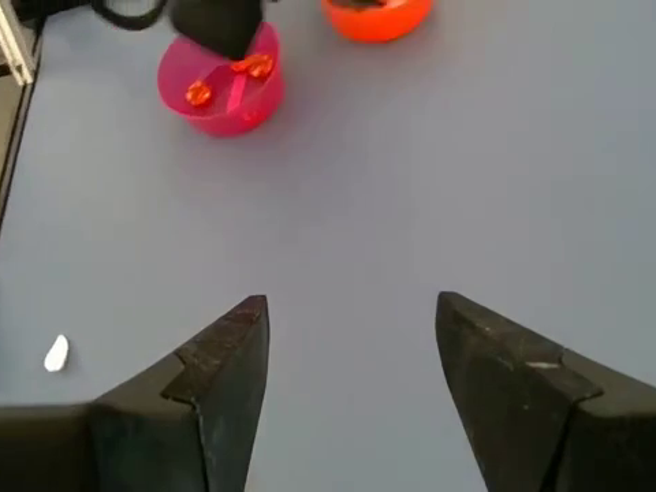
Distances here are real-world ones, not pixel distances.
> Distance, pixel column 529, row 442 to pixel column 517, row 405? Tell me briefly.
~0.6 cm
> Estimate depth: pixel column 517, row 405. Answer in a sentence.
It's roughly 7.2 cm from the lens.
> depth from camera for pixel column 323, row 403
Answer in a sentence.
Pixel column 323, row 403 sits about 31.3 cm away.
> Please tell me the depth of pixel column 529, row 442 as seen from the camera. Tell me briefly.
7.0 cm.
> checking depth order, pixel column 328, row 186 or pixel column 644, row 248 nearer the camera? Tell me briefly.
Pixel column 644, row 248, I think.
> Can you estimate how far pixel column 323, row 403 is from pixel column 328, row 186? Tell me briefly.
Around 17.1 cm.
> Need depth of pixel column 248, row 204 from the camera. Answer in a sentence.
I'd say 38.1 cm.
